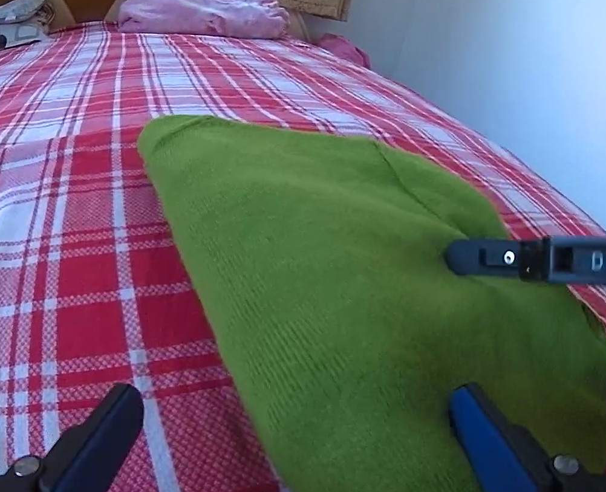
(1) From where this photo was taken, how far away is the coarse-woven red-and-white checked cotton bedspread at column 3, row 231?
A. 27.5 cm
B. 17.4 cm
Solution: B
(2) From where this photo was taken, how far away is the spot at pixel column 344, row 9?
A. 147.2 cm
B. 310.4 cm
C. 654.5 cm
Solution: A
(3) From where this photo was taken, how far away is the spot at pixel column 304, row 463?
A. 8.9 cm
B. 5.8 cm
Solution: A
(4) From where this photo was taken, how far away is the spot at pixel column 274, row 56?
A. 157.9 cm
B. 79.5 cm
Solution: B
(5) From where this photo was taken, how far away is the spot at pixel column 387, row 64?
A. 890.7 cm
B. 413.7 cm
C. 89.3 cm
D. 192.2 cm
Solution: D
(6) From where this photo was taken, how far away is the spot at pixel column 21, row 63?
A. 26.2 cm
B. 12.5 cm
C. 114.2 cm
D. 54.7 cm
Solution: D
